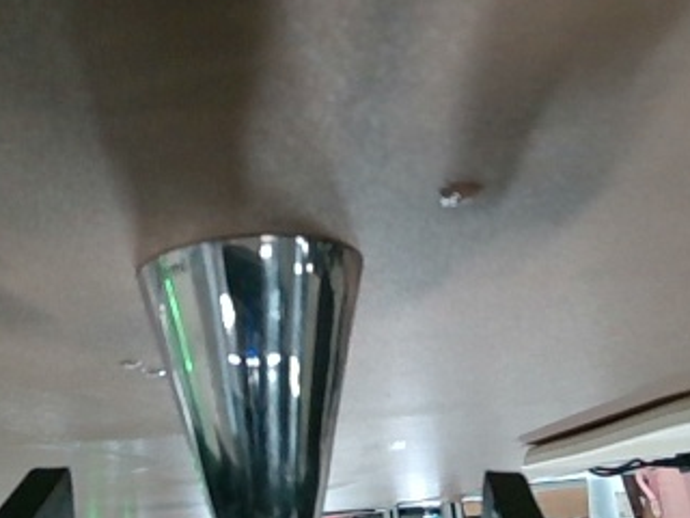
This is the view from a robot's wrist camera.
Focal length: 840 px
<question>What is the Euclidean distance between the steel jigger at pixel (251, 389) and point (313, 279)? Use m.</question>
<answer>0.021 m</answer>
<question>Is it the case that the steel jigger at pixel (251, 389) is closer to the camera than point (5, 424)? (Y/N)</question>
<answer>Y</answer>
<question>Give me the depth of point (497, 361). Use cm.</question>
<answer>26.6 cm</answer>
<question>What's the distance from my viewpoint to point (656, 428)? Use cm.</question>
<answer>41.8 cm</answer>
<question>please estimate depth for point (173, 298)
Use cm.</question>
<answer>14.1 cm</answer>
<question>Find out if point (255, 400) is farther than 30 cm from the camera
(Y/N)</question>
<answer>N</answer>
